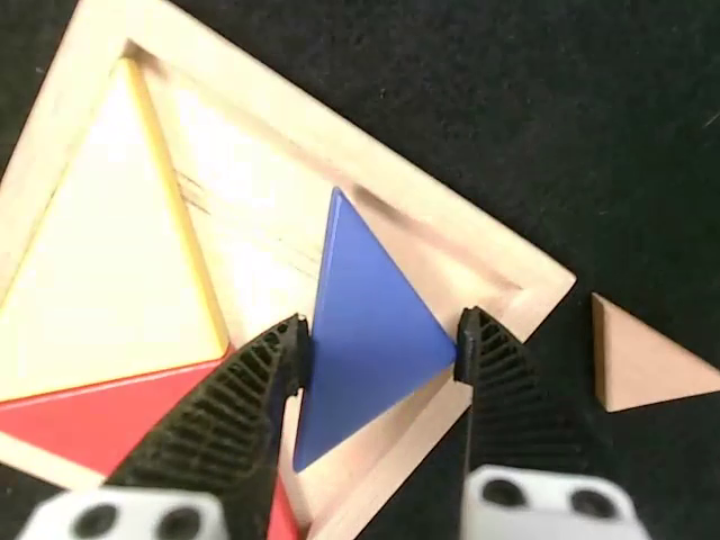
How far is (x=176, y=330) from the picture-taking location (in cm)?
12.7

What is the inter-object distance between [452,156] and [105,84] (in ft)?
0.257

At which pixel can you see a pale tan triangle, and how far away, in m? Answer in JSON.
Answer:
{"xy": [647, 367], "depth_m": 0.136}

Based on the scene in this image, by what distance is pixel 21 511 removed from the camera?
14.9 centimetres

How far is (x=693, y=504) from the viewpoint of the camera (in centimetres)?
16.6

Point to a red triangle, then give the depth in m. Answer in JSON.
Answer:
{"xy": [101, 416], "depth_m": 0.132}

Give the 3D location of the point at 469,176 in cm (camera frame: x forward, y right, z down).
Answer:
(12.3, 2.8, -2.1)

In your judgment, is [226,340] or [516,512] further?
[226,340]

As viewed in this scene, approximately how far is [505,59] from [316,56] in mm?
42

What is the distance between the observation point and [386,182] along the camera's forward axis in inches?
4.71

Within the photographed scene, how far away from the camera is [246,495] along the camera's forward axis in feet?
0.270

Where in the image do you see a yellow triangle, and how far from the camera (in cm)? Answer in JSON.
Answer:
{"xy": [101, 293], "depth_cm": 12.4}

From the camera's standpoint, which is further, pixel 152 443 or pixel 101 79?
pixel 101 79

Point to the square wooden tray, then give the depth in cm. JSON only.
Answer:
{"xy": [426, 214], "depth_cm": 12.2}

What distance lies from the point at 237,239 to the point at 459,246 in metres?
0.054

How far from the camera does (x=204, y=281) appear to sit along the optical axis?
0.410 feet

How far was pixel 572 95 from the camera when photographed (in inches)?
4.67

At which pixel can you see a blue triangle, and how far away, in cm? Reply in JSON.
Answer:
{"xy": [367, 325], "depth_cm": 12.1}

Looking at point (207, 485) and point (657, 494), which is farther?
point (657, 494)

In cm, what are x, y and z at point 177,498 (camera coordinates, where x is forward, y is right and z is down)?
(7.5, -2.6, 3.5)

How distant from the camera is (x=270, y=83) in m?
0.112

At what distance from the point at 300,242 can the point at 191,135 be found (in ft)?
0.114
